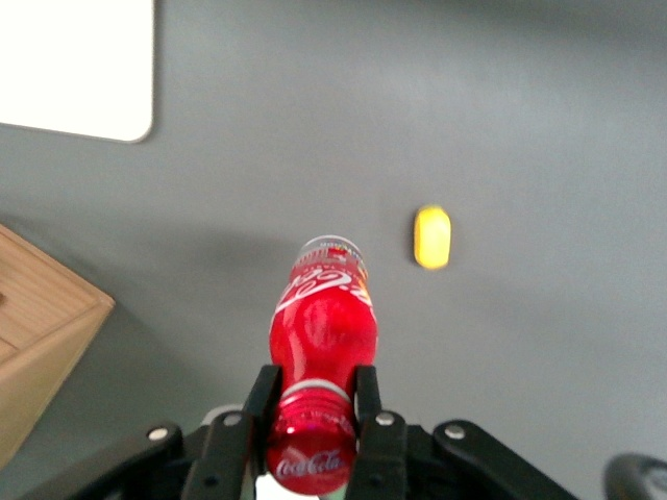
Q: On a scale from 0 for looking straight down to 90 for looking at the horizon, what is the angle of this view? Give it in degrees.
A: 16
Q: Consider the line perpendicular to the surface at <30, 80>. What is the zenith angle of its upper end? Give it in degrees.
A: 1
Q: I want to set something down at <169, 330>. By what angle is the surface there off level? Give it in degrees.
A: 0
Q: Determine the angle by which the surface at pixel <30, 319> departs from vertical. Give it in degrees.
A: 7
